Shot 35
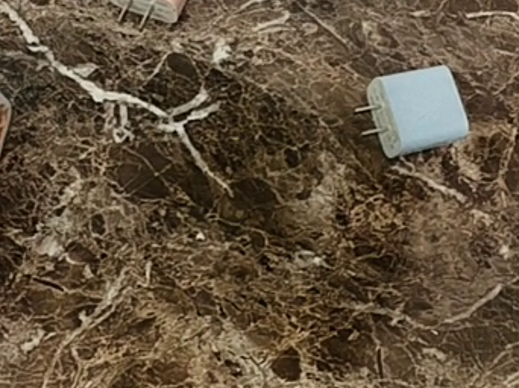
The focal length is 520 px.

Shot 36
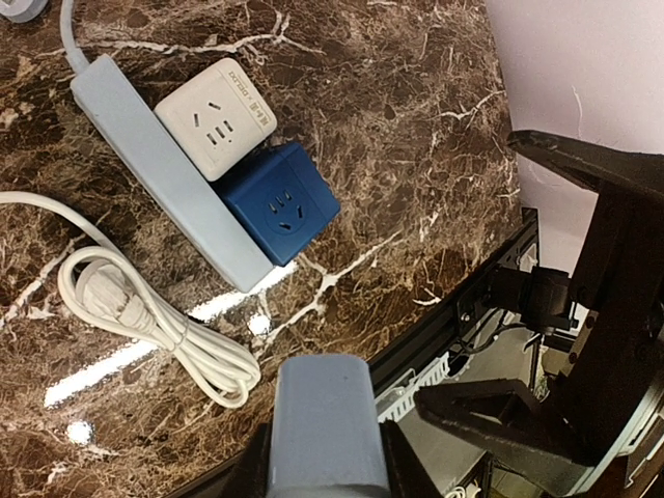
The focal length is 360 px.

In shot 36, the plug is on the left.
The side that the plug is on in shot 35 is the right.
